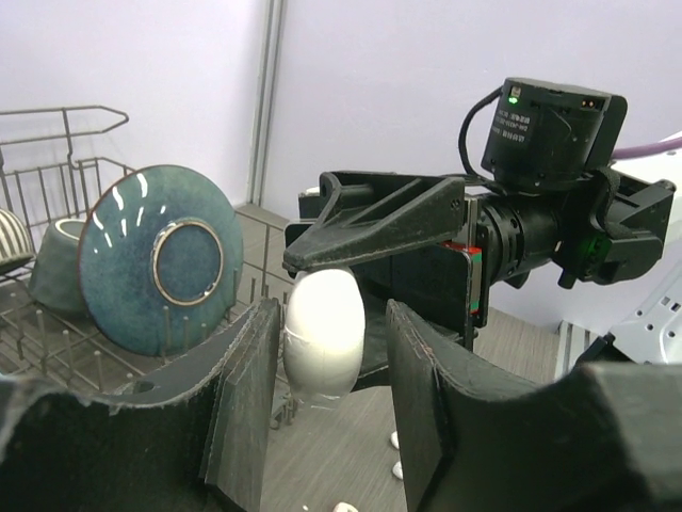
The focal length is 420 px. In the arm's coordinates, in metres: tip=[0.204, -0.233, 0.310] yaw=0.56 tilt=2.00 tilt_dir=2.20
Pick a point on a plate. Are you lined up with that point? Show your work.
Plate: pixel (162, 244)
Where the gripper would land if lowered straight down: (332, 309)
Error right in the picture ≈ -0.158 m
Error up in the picture ≈ 0.262 m
Picture right, in the arm's axes = (cos(yaw), sin(yaw)) = (cos(0.56), sin(0.56)) = (0.847, 0.531)
Picture up, in the arm's axes = (-sin(yaw), cos(yaw)) = (-0.531, 0.847)
Move = error right × picture right + error up × picture up = -0.158 × (0.847, 0.531) + 0.262 × (-0.531, 0.847) = (-0.273, 0.138) m
Target = tip + move = (0.204, -0.233) + (-0.273, 0.138) = (-0.069, -0.095) m
Length of the move = √((-0.273)² + 0.138²) = 0.306 m
Lined up (within 0.02 m)? 0.306 ≥ 0.02, so no
